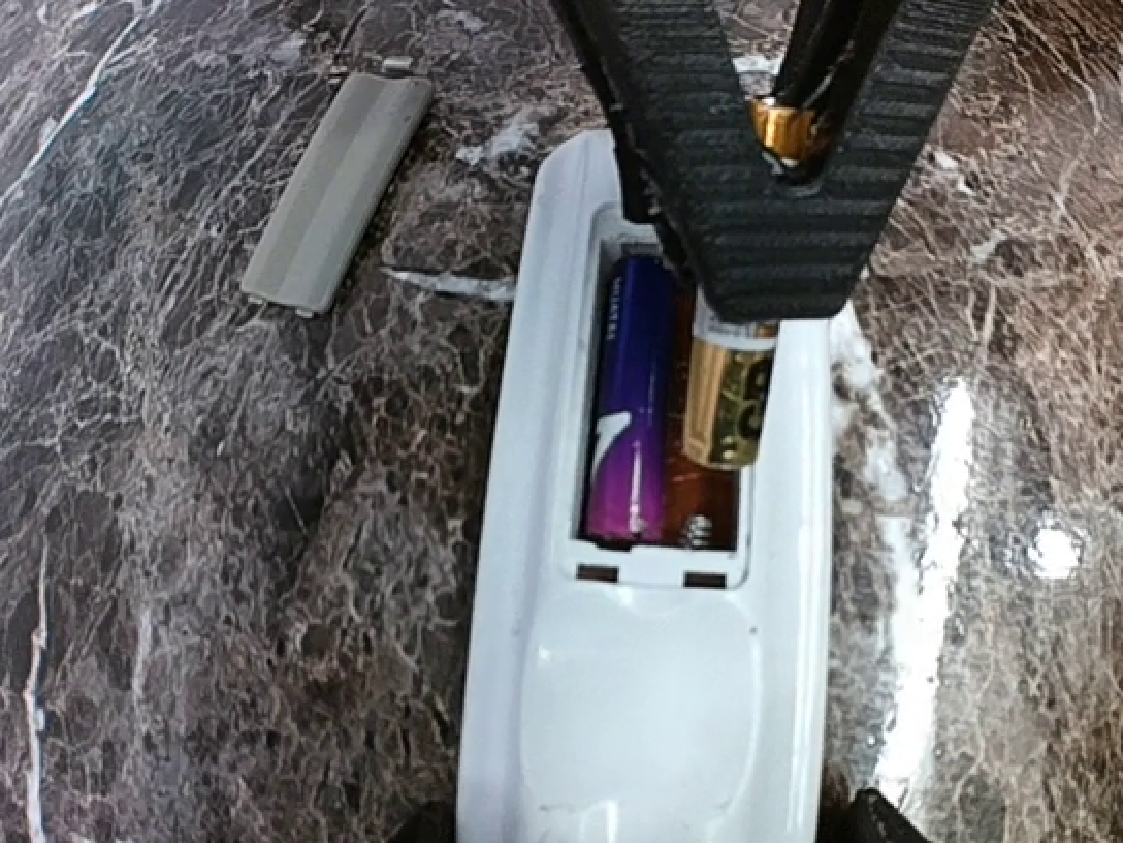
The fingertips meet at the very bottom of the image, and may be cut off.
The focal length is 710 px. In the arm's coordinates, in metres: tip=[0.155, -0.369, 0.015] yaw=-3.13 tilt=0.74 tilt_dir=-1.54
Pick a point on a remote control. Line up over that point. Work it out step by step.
Remote control: pixel (647, 744)
Going straight down, the gripper lands at: (654, 832)
Gap right in the image ≈ 0.000 m
Gap up in the image ≈ 0.015 m
Image right, in the arm's axes = (cos(yaw), sin(yaw)) = (cos(-3.13), sin(-3.13)) = (-1.000, -0.012)
Image up, in the arm's axes = (-sin(yaw), cos(yaw)) = (0.012, -1.000)
Move = gap right × image right + gap up × image up = 0.000 × (-1.000, -0.012) + 0.015 × (0.012, -1.000) = (0.000, -0.015) m
Target = tip + move = (0.155, -0.369) + (0.000, -0.015) = (0.155, -0.384) m
Distance to move = √(0.000² + (-0.015)²) = 0.015 m
Lined up to begin with (within 0.02 m)? 0.015 < 0.02, so yes
